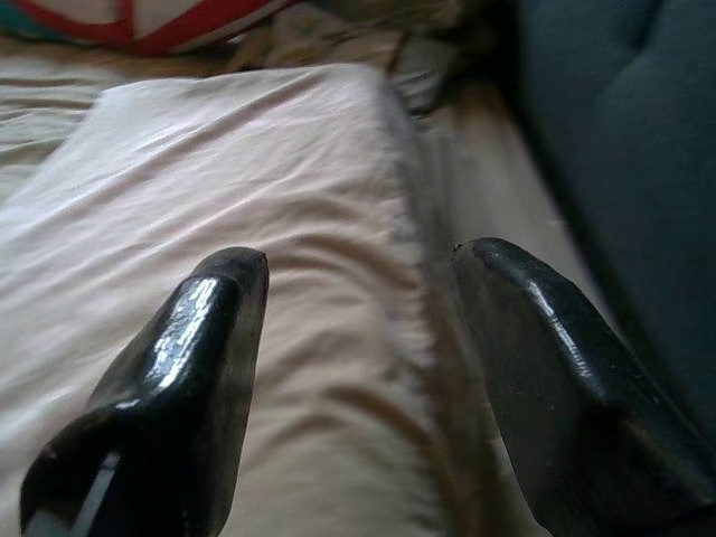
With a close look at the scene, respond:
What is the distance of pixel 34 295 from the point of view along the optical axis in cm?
27.0

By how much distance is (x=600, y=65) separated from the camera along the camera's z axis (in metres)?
0.418

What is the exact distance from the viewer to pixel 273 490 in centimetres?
16.1

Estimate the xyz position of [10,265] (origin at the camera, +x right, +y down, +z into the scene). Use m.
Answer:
(-0.228, 0.000, 0.297)

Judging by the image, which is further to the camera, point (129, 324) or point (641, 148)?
point (641, 148)

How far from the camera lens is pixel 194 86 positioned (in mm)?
516

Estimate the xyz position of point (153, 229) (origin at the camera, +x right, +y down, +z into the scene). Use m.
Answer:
(-0.139, -0.024, 0.310)

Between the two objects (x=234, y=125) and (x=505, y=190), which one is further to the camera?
(x=505, y=190)

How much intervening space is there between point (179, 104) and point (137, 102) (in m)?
0.057

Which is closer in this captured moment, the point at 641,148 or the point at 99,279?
the point at 99,279

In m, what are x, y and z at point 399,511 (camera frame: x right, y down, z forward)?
(0.016, 0.090, 0.163)

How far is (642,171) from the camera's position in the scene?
347 millimetres

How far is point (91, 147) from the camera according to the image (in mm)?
438

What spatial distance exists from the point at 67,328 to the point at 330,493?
178 mm

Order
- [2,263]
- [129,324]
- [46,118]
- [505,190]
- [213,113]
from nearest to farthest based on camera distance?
[129,324], [2,263], [213,113], [505,190], [46,118]

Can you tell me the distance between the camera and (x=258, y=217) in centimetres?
30.1

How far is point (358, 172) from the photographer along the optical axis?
329mm

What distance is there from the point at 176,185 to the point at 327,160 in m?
0.123

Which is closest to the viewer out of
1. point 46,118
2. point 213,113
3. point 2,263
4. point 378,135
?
point 2,263

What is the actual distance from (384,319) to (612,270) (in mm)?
279

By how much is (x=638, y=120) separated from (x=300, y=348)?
33.0 centimetres

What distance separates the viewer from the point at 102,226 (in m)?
0.322

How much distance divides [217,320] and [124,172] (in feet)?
1.220
